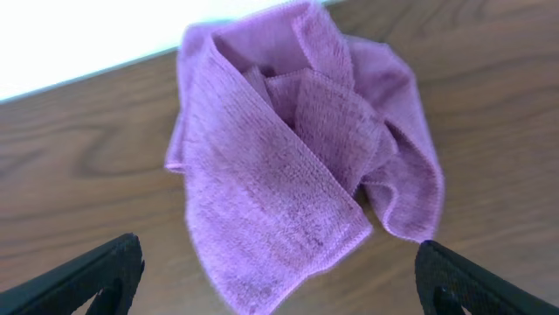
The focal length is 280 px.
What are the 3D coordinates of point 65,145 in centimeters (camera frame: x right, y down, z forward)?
(-19.7, -1.0, 26.2)

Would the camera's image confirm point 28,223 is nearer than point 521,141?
No

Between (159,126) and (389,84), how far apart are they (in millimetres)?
196

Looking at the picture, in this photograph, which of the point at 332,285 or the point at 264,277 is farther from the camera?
the point at 332,285

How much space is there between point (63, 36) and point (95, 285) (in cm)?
28.2

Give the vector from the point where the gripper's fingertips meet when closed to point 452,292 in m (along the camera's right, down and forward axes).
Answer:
(0.048, 0.003, -0.018)

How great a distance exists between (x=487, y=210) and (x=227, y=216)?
18.5 cm

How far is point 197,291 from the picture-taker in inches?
8.40

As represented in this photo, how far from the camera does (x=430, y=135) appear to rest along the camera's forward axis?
0.220 m

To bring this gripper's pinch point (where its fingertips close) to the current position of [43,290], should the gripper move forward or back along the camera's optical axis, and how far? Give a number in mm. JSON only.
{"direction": "back", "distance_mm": 36}

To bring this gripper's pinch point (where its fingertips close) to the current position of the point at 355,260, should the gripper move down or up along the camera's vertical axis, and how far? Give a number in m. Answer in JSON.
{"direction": "down", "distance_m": 0.040}

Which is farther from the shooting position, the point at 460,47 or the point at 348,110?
the point at 460,47

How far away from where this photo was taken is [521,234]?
0.195 metres

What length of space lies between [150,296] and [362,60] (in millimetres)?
239

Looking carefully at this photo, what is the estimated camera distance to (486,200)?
20.3 cm

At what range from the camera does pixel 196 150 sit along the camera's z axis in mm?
193

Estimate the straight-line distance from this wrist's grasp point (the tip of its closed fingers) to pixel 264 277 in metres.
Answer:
0.094

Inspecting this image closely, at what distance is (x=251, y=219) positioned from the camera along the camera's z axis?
181mm

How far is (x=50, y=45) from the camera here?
0.872 ft

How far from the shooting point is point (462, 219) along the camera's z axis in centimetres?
20.2

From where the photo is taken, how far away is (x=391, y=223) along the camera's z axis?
19.7 cm

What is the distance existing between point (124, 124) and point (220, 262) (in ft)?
0.529

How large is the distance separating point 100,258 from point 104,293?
0.047ft

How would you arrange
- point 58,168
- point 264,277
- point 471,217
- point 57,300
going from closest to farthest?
point 57,300
point 264,277
point 471,217
point 58,168

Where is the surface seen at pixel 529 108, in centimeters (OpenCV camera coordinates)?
(19.4, -3.6, 21.6)

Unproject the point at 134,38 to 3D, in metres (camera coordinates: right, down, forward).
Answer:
(-0.140, -0.116, 0.278)

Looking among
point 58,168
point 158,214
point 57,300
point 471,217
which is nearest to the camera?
point 57,300
